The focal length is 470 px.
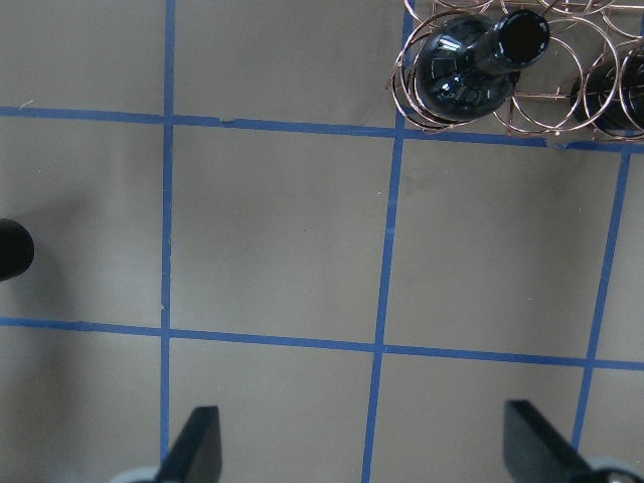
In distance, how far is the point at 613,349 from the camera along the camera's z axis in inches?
20.55

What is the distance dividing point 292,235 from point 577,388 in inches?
14.56

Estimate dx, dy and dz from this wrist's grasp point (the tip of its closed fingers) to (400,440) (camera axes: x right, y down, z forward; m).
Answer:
(0.075, 0.179, 0.390)

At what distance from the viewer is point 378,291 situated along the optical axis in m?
0.519

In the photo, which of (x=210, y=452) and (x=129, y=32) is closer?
(x=210, y=452)

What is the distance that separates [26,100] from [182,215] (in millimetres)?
205

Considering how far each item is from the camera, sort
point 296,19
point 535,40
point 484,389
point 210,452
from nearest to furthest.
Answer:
point 210,452
point 535,40
point 296,19
point 484,389

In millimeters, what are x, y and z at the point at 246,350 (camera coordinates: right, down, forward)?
(-95, 130, 537)

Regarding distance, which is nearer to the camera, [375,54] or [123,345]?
[375,54]

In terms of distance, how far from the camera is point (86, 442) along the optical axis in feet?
1.850

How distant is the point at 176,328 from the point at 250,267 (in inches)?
4.48

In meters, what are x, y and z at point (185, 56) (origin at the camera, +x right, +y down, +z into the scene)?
(-0.148, -0.189, 0.483)

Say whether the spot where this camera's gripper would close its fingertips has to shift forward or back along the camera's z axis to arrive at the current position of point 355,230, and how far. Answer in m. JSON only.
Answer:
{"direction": "forward", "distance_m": 0.349}

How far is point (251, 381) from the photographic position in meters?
0.543

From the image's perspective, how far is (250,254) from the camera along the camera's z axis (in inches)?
20.35

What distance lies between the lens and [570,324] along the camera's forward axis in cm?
51.9

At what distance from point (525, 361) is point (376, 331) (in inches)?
6.80

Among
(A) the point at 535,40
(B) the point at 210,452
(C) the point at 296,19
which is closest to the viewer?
(B) the point at 210,452

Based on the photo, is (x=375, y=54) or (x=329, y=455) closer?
(x=375, y=54)

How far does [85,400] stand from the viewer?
0.554 m

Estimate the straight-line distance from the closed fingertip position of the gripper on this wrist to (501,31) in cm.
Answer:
19.4

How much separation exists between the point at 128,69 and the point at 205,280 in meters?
0.238

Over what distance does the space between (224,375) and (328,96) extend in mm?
337

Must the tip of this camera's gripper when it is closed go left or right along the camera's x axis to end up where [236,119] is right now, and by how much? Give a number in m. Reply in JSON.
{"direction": "left", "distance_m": 0.107}

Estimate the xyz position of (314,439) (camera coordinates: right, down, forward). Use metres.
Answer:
(-0.016, 0.239, 0.553)

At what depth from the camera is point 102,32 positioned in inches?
18.94

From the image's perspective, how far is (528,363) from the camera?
52.8 centimetres
